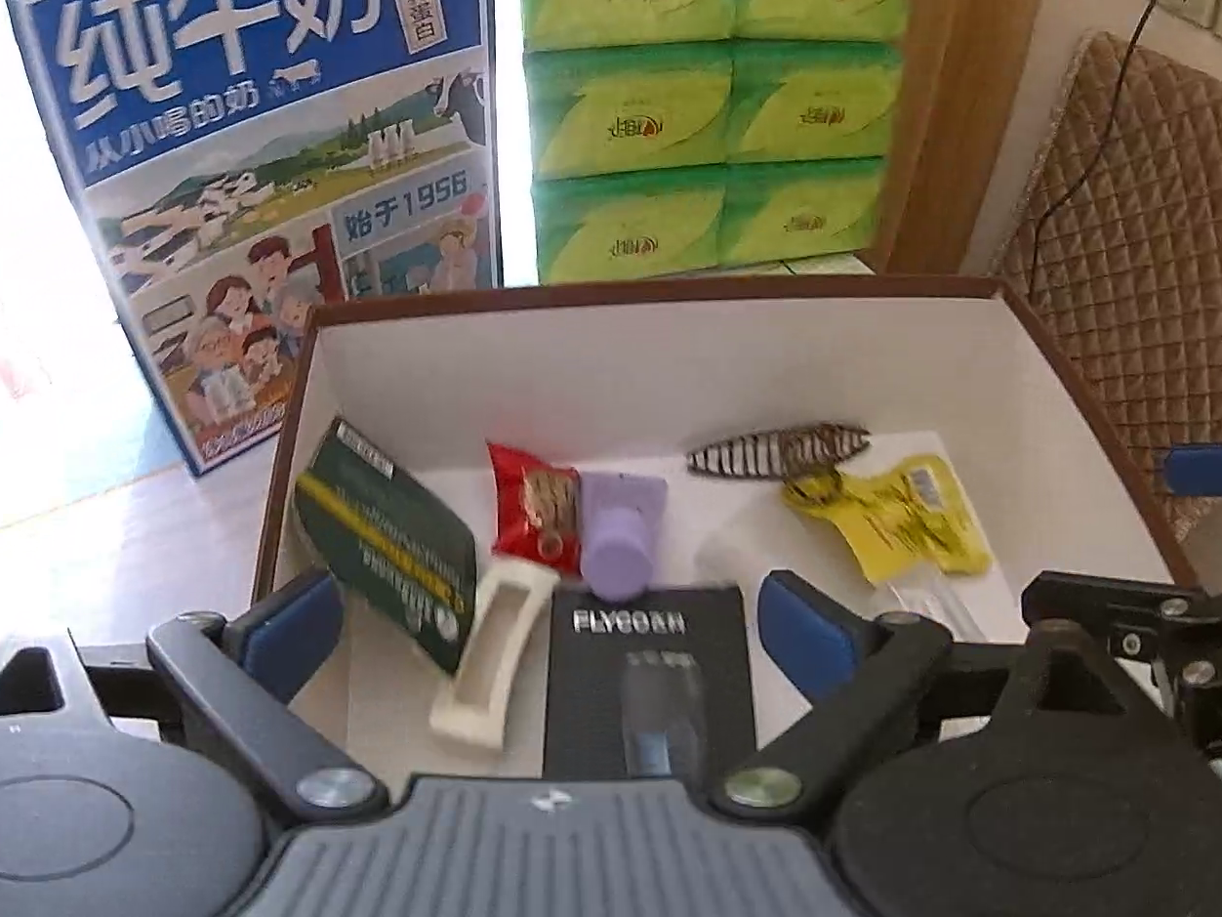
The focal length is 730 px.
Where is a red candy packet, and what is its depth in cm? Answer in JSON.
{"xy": [535, 495], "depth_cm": 34.1}
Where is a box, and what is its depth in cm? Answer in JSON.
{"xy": [627, 376], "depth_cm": 34.6}
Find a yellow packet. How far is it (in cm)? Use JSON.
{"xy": [898, 518], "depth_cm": 33.4}
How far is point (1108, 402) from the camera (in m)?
0.680
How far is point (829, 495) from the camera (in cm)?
34.3
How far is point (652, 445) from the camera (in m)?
0.387
